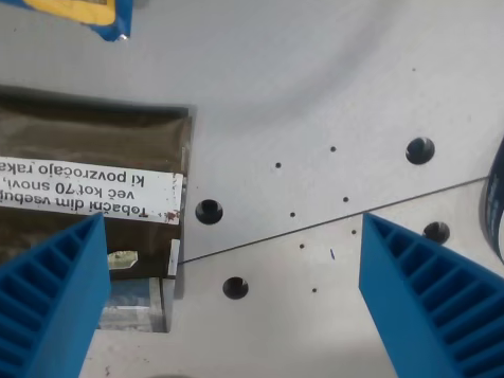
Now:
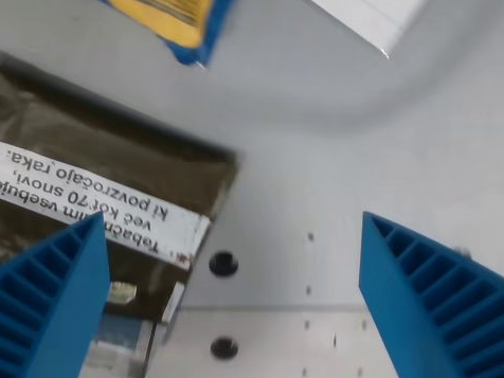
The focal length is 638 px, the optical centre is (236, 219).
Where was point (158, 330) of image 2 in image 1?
[165, 284]
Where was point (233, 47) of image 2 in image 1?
[152, 14]
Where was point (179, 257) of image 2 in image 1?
[167, 216]
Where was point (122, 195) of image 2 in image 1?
[100, 174]
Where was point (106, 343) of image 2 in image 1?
[124, 306]
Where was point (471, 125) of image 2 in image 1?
[388, 20]
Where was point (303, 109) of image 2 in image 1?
[232, 51]
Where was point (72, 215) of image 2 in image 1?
[64, 204]
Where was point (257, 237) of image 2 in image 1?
[230, 179]
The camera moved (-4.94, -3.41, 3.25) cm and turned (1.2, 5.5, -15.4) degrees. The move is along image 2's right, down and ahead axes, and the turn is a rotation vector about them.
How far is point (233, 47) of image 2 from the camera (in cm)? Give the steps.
In image 1: (152, 14)
Lens distortion: small
Without the rotation = (152, 14) rotated by (-1.2, -5.5, 15.4) degrees = (147, 3)
Parallax in x = 147 - 233 = -86 px
Pixels from centre = 147 - 236 = -89 px
Depth = (focal length * move right - pixels from centre * move ahead) / parallax = (638 * (-4.94) - (-89) * 3.25) / (-86) = (-3151.72 - (-289.25)) / (-86) = -2862.47 / (-86) = 33.3 cm
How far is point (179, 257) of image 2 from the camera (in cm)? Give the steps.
In image 1: (167, 216)
Lens distortion: small
Without the rotation = (167, 216) rotated by (-1.2, -5.5, 15.4) degrees = (107, 203)
Parallax in x = 107 - 179 = -72 px
Pixels from centre = 107 - 236 = -129 px
Depth = (focal length * move right - pixels from centre * move ahead) / parallax = (638 * (-4.94) - (-129) * 3.25) / (-72) = (-3151.72 - (-419.25)) / (-72) = -2732.47 / (-72) = 38.0 cm
